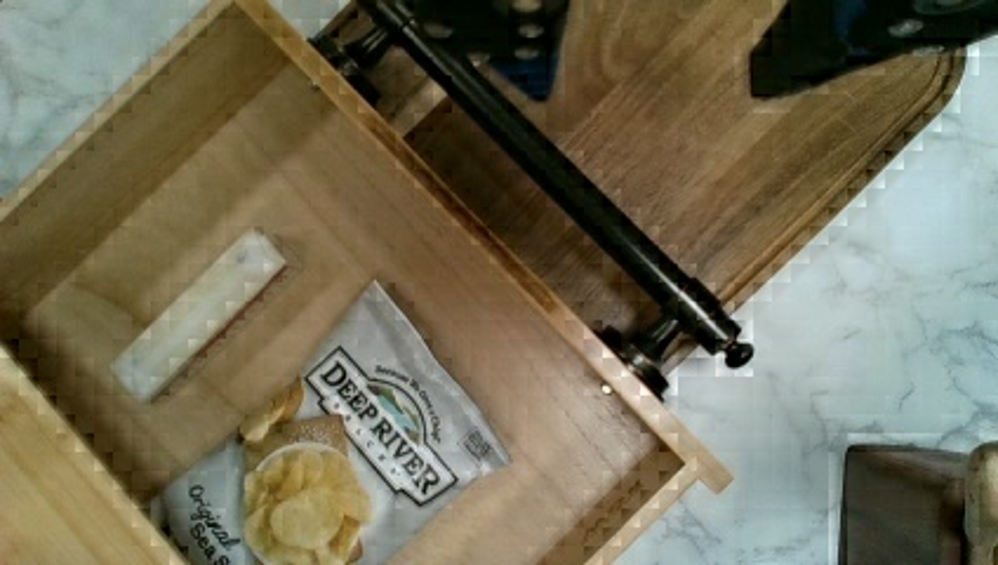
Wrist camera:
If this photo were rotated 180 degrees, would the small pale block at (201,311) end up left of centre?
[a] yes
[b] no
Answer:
b
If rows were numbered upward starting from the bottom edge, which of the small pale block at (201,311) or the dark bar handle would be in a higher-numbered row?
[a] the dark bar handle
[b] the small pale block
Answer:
a
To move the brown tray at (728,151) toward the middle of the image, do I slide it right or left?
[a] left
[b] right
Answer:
a
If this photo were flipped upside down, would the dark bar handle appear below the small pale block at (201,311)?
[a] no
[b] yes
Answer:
b
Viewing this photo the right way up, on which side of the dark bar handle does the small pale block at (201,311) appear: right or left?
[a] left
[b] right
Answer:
a
